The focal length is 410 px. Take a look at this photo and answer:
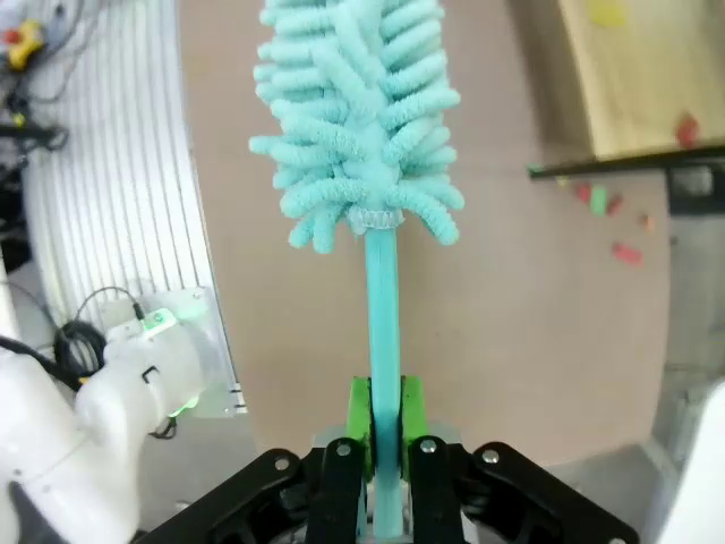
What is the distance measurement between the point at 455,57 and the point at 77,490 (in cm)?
63.3

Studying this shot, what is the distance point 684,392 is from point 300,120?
1.944 metres

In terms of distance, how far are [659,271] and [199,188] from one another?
0.603 meters

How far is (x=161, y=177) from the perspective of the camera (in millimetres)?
609

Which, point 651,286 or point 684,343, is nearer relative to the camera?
point 651,286

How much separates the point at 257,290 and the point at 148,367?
202 millimetres

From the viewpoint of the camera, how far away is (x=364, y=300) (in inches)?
18.87

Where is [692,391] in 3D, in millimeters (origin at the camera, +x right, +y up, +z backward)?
(1454, -481, -1329)

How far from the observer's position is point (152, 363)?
0.525 meters

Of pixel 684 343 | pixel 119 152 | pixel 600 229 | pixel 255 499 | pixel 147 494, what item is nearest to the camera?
pixel 255 499

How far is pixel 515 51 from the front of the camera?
1.328 feet

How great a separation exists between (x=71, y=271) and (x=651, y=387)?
101.6 cm

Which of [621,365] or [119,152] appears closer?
[621,365]

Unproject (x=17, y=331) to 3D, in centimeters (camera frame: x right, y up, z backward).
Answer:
(-68.0, -9.8, -59.9)

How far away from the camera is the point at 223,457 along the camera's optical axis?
1.568 meters

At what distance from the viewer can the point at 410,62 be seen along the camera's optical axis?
10.9 cm

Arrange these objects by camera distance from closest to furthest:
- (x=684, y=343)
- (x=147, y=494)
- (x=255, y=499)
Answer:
(x=255, y=499), (x=684, y=343), (x=147, y=494)

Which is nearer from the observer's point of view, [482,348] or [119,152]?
[482,348]

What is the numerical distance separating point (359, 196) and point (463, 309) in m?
0.387

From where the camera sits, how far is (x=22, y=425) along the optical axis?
0.289 meters

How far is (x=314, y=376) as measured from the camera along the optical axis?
50.5 cm

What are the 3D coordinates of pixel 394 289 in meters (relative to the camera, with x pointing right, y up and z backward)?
(0.010, -0.002, -0.122)

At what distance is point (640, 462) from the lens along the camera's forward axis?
1.431 meters
